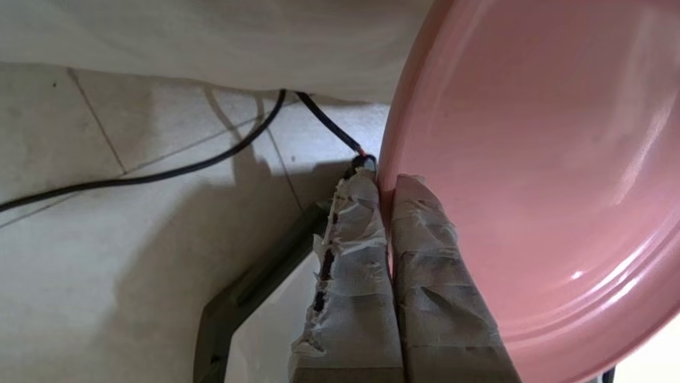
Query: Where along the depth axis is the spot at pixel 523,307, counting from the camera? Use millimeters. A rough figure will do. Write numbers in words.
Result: one hundred ninety-nine millimetres
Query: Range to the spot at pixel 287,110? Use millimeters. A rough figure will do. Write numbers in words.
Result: six hundred sixty millimetres
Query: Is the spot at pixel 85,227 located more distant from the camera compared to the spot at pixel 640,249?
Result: yes
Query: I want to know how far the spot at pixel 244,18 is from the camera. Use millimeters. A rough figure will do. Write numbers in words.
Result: one hundred ninety-one millimetres
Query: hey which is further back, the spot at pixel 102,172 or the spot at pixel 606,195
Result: the spot at pixel 102,172
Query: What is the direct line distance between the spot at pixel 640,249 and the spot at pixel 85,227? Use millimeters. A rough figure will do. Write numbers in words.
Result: five hundred eighty-five millimetres
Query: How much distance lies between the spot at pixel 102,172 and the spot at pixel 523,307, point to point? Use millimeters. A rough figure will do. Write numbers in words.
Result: five hundred thirty-seven millimetres
